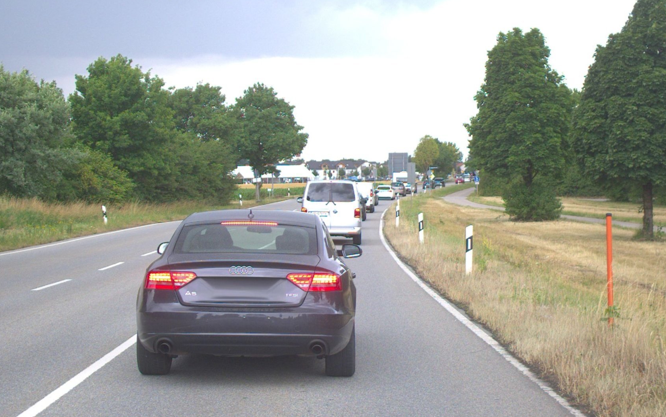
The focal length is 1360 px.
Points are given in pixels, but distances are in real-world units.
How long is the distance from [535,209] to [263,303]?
64092 millimetres

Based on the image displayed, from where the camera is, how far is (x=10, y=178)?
5916 centimetres

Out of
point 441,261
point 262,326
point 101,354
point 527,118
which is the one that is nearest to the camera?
point 262,326

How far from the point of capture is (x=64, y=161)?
61103 millimetres

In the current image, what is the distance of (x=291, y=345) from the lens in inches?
400

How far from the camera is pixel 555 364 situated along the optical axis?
12009mm

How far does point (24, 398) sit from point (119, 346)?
3481 millimetres

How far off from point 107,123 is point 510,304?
64.4 meters

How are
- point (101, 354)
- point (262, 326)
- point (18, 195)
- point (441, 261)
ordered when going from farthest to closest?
point (18, 195) → point (441, 261) → point (101, 354) → point (262, 326)

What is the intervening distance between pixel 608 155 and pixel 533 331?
3999 centimetres

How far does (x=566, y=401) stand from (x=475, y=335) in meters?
4.89

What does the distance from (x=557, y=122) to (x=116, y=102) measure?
26.0m

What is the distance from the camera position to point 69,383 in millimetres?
10982

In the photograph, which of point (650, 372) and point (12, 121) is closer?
point (650, 372)

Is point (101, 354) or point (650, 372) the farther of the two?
point (101, 354)

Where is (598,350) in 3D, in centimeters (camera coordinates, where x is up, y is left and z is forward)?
(-123, -232, 1189)

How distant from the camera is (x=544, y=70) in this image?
72.8 m

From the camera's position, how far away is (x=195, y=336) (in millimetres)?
10152

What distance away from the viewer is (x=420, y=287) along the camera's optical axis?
23.3 metres

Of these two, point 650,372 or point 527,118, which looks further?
point 527,118

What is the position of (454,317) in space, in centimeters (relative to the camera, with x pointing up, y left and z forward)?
(-139, -156, 1751)

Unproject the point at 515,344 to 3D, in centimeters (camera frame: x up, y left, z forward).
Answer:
(-140, -189, 1407)

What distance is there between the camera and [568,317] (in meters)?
15.2
